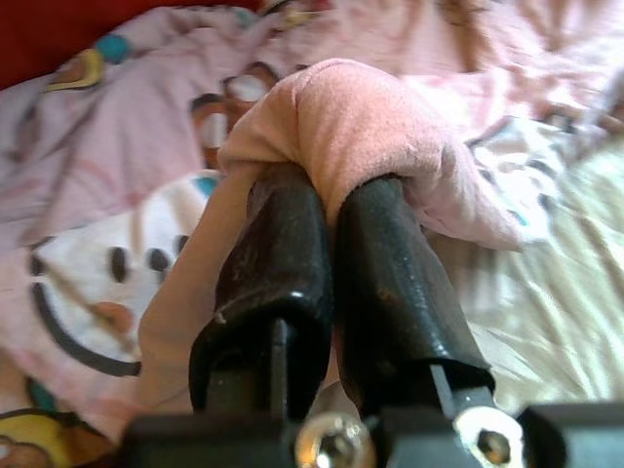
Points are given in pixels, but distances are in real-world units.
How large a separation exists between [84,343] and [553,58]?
1.604ft

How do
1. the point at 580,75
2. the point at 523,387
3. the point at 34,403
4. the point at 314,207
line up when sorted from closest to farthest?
1. the point at 314,207
2. the point at 34,403
3. the point at 523,387
4. the point at 580,75

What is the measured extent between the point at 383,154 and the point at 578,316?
0.359m

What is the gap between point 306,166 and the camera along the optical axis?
0.249 ft

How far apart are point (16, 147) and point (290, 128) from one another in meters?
0.370

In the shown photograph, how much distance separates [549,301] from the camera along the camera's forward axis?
1.104 feet

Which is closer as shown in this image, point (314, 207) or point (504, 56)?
point (314, 207)

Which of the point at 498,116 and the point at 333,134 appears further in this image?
the point at 498,116

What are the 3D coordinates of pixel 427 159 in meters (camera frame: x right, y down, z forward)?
(0.023, -0.014, 0.077)

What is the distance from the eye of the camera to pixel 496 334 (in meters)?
0.314

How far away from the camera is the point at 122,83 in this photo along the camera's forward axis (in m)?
0.390

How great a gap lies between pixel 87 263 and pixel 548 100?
0.419m

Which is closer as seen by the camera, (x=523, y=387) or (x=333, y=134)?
(x=333, y=134)

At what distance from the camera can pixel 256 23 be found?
567 millimetres

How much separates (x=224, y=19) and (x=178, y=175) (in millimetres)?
336

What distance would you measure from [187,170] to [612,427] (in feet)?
1.133

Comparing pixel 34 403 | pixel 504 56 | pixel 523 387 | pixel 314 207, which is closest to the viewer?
pixel 314 207

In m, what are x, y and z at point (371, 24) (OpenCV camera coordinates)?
(0.082, -0.266, 0.503)

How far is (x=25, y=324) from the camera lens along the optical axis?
0.826 ft

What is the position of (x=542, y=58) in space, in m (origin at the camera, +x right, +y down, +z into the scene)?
(0.243, -0.178, 0.399)

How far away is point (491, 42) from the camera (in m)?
0.460

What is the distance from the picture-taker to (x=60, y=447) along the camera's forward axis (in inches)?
10.26

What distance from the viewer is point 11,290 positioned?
25.2 cm
